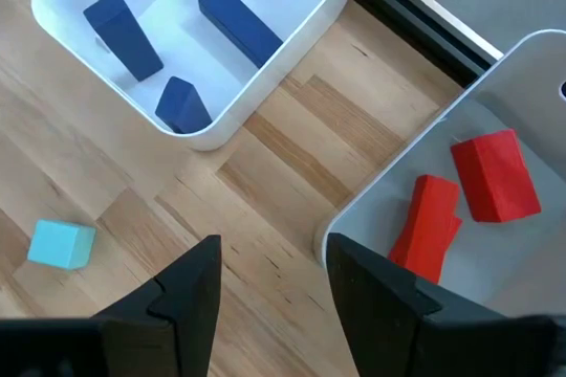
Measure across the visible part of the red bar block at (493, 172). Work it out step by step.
Physical size: about 6.0 cm
Edge pixels: (482, 137), (509, 220)
Size in the image = sqrt((509 - 482)^2 + (220 - 137)^2) = 87 px
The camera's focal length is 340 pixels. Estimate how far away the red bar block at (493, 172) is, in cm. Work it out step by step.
Distance from the camera = focal length * physical size / size in the image = 340 * 6.0 / 87 = 23.4 cm
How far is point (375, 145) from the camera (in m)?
0.267
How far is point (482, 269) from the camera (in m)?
0.255
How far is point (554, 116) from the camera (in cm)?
22.8
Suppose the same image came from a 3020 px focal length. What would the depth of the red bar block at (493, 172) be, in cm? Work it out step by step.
Distance from the camera = focal length * physical size / size in the image = 3020 * 6.0 / 87 = 208.3 cm
